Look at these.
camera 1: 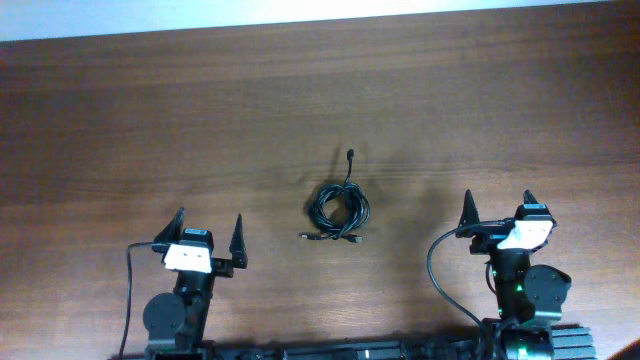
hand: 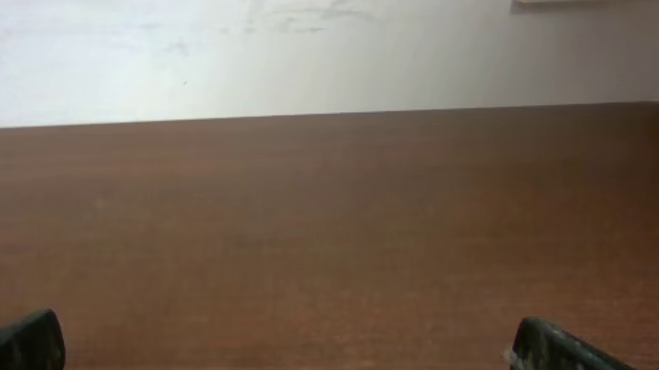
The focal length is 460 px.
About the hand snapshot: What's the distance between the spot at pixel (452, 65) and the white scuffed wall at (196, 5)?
33.4 centimeters
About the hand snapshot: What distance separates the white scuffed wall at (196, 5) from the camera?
53.7 centimeters
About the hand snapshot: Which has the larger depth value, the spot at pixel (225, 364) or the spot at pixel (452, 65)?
The spot at pixel (452, 65)
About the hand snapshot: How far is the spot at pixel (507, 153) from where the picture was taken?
54.3 centimeters
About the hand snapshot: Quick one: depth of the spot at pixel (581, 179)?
49.6 centimeters
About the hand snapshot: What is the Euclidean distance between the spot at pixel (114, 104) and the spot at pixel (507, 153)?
49.2 centimeters
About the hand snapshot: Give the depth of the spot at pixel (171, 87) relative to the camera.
58.4 centimeters
